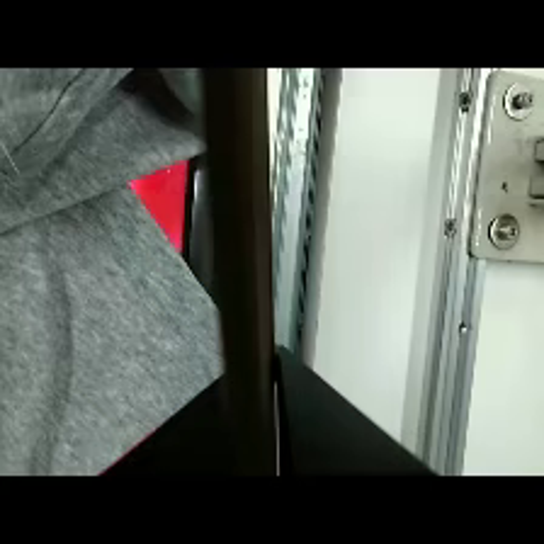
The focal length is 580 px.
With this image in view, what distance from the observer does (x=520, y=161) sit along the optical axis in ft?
1.033

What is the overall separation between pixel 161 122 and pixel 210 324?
0.316 ft

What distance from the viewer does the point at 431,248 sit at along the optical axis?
0.324m

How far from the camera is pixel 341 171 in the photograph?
11.83 inches

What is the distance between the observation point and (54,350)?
0.822 ft

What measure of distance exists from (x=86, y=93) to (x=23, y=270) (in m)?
0.079

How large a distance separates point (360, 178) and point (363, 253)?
40 millimetres

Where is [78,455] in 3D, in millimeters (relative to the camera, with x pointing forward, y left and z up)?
(269, 81, -81)

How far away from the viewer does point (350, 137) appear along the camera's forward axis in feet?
0.984

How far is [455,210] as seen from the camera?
318mm

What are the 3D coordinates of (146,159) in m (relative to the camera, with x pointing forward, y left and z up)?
(0.251, 0.046, 0.053)

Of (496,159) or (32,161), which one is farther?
(496,159)

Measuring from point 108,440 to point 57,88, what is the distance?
0.159m

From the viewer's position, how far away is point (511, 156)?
1.027ft

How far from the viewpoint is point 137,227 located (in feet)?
0.875

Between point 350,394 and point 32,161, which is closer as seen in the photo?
point 32,161

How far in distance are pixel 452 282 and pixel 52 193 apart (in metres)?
0.213

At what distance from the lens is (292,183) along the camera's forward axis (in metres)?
0.294

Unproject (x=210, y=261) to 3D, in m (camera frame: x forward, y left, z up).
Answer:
(0.294, 0.022, 0.010)

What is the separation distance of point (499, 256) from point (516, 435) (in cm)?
12.3
